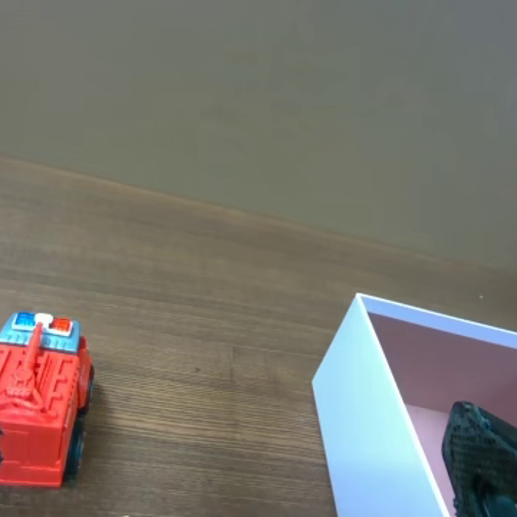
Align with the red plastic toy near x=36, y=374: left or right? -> left
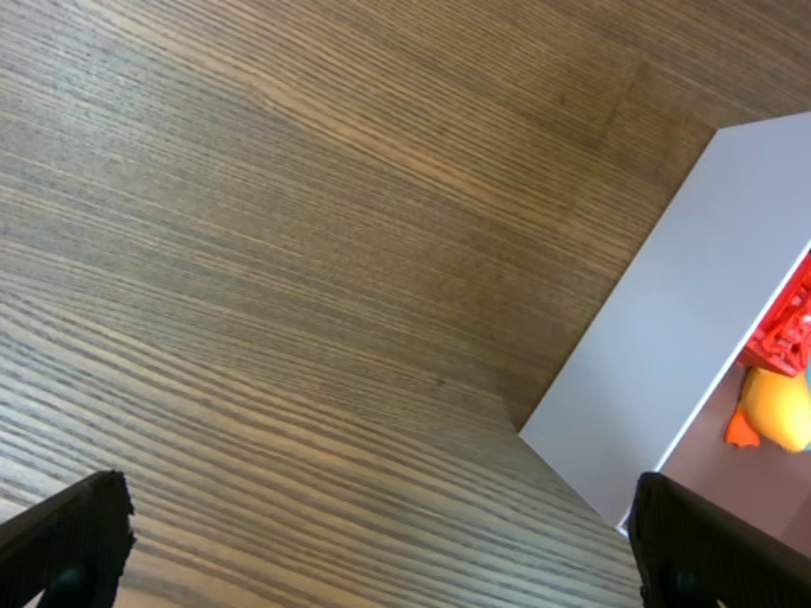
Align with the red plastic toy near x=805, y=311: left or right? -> right
